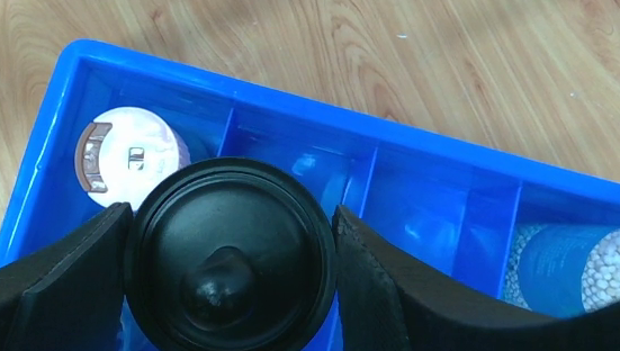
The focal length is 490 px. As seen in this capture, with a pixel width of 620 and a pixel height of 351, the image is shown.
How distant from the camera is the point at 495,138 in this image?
0.350 meters

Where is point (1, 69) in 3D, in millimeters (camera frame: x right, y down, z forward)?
(-212, -73, 305)

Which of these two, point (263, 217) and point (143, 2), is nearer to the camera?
point (263, 217)

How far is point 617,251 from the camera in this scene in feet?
0.775

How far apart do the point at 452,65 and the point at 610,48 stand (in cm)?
11.5

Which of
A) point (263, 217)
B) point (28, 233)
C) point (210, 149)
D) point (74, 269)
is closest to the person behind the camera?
point (74, 269)

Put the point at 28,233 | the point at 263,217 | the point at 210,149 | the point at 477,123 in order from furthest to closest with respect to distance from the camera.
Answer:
1. the point at 477,123
2. the point at 210,149
3. the point at 28,233
4. the point at 263,217

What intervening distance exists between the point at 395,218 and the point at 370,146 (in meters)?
0.079

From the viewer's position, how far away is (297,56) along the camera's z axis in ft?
1.100

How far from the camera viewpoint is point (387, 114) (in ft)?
1.118

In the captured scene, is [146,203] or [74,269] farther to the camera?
[146,203]

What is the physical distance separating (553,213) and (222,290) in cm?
24.9

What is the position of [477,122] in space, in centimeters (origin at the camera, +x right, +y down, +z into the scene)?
(11.4, -3.7, 34.9)

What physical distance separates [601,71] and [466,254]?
170 millimetres

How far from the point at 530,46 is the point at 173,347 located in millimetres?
328

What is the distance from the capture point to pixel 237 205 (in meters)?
0.132

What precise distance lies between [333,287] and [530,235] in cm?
20.3

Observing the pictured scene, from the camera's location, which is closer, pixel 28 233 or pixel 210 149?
pixel 28 233

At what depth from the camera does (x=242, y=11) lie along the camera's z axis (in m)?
0.332

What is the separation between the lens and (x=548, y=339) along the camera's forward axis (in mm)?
46

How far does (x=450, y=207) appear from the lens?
33.6 cm

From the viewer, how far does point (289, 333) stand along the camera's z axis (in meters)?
0.136

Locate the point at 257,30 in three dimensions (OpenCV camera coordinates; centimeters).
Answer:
(-3.8, -10.1, 33.3)
